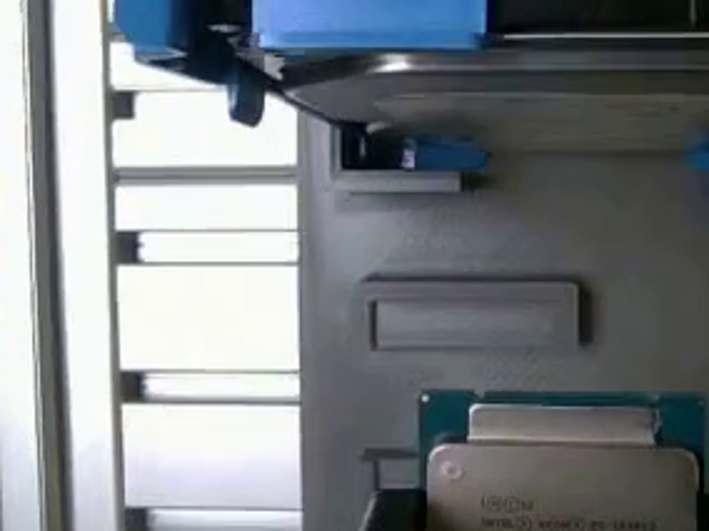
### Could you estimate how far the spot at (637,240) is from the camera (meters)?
About 0.246 meters

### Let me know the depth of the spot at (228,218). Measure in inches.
About 10.8 inches

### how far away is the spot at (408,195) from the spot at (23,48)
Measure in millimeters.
About 112 millimeters

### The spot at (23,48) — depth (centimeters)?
About 27.6 centimeters

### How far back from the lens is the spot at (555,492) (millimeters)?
About 135 millimeters

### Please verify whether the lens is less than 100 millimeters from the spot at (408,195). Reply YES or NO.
NO

